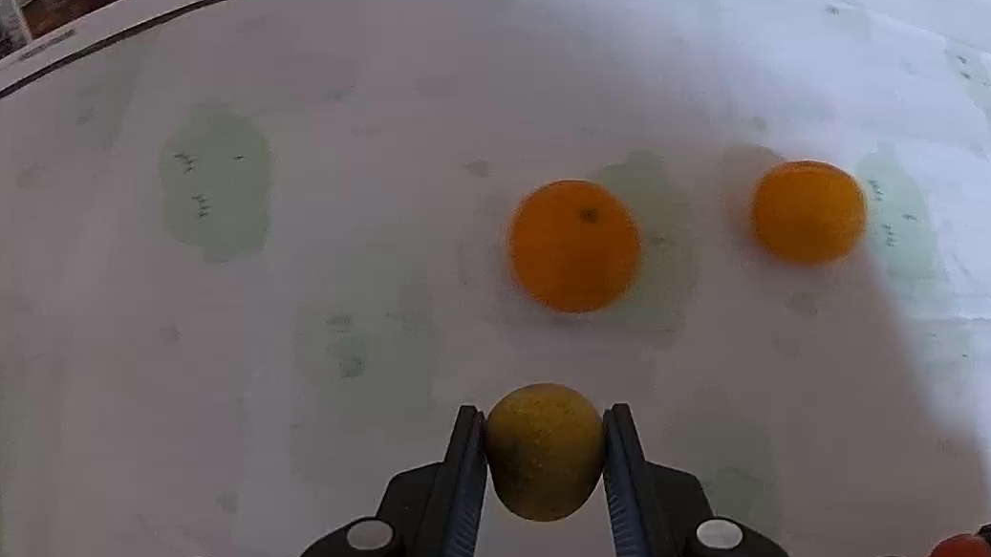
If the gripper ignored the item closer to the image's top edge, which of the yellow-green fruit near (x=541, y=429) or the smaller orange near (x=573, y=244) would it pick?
the yellow-green fruit

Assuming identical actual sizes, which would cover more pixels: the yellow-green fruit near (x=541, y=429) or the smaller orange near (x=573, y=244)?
the yellow-green fruit

